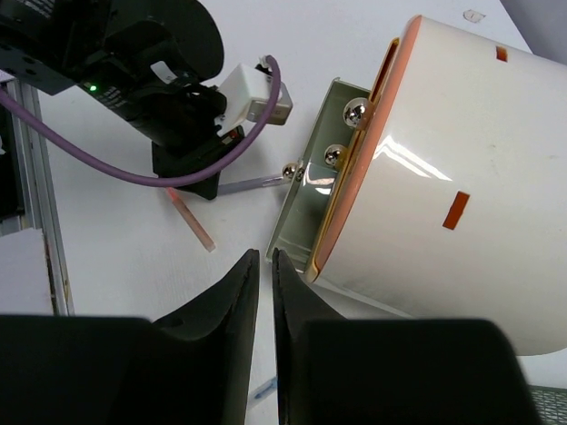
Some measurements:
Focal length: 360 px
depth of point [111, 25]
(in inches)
9.3in
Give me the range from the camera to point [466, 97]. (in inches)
8.4in
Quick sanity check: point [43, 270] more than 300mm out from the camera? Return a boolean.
True
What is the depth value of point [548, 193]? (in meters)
0.200m
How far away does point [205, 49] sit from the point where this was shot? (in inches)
10.2in
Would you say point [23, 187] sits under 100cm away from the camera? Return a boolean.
True
